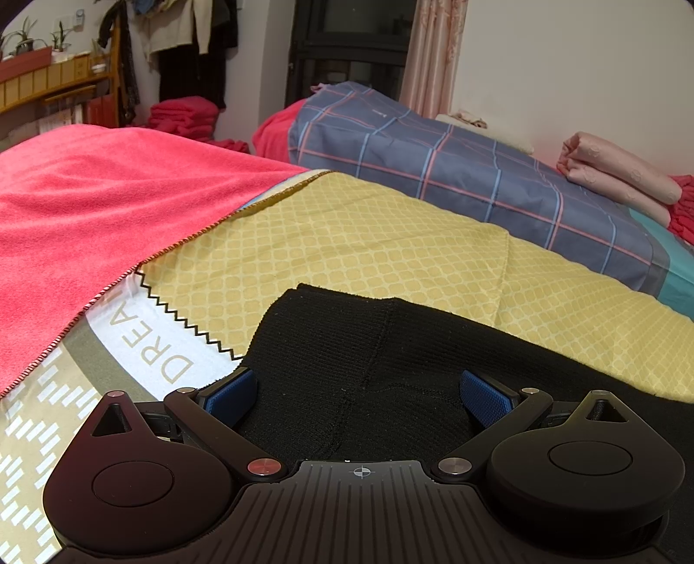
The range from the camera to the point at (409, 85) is 119.5 cm.
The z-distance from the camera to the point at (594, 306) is 24.5 cm.
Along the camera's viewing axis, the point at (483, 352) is 17.7 cm out.
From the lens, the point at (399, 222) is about 29.7 cm away.
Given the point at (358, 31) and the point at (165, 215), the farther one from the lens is the point at (358, 31).
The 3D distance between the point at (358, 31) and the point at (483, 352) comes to 178.4 cm.
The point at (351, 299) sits 19.8 cm from the camera.
